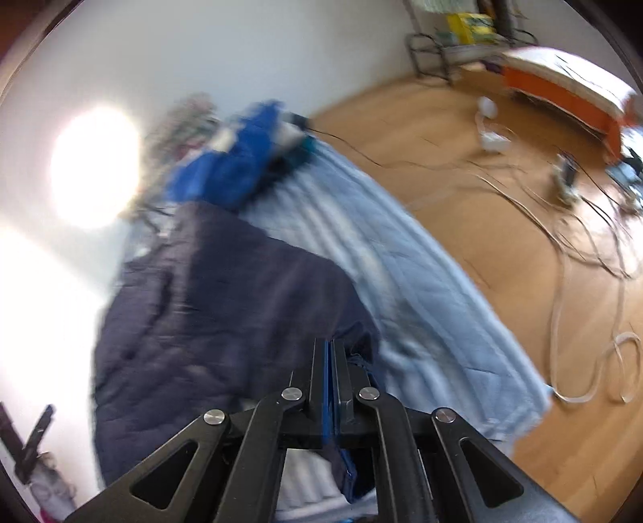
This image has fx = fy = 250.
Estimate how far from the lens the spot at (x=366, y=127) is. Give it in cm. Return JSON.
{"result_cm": 112.9}
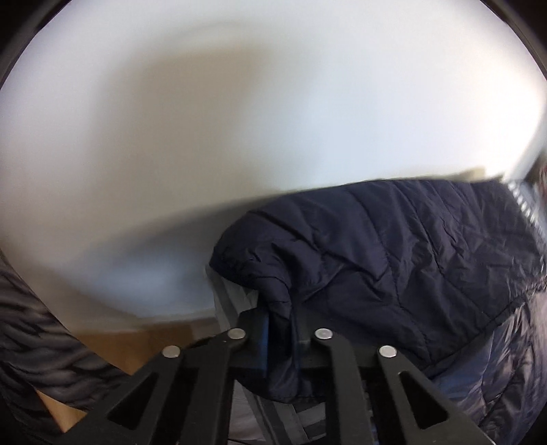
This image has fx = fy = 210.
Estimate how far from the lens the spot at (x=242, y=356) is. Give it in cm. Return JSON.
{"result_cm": 6.5}
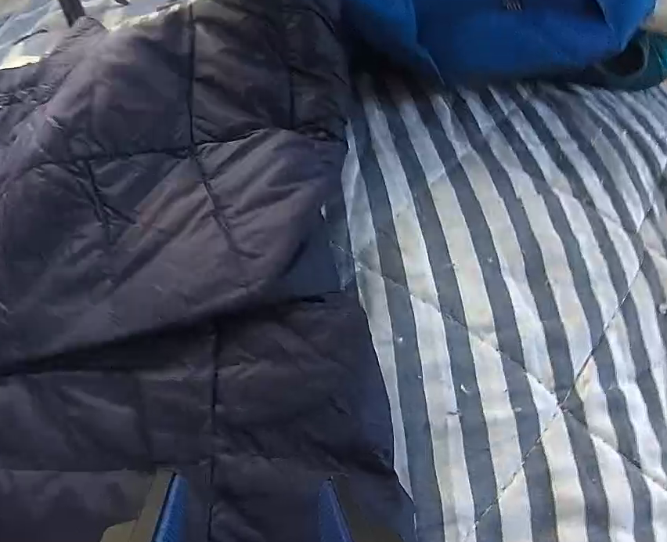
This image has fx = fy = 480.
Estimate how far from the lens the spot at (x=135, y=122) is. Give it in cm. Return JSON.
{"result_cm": 21.8}
